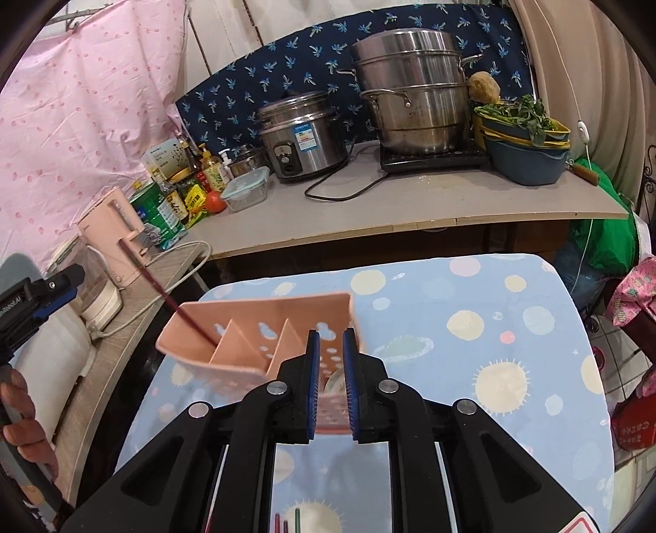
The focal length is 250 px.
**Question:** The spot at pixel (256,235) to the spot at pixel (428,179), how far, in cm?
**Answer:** 41.8

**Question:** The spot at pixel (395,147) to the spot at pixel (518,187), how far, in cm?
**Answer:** 31.7

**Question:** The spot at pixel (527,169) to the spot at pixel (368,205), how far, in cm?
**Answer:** 37.2

